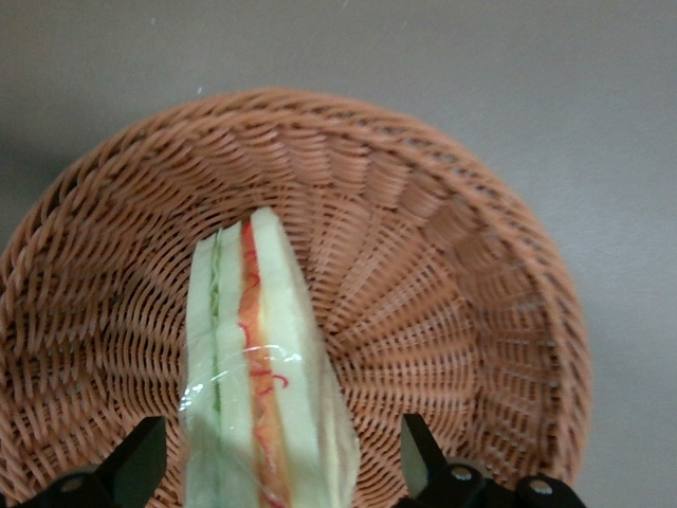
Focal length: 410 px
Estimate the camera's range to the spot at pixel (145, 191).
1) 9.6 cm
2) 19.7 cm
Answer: 2)
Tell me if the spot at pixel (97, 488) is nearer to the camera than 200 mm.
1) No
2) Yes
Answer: 2)
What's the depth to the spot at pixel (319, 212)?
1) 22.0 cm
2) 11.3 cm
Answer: 1)
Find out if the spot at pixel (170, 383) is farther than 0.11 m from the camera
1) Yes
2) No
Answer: 1)
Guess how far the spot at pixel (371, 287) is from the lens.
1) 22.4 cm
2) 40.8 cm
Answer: 1)
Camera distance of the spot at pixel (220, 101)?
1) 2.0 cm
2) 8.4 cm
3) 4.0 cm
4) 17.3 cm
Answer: 4)
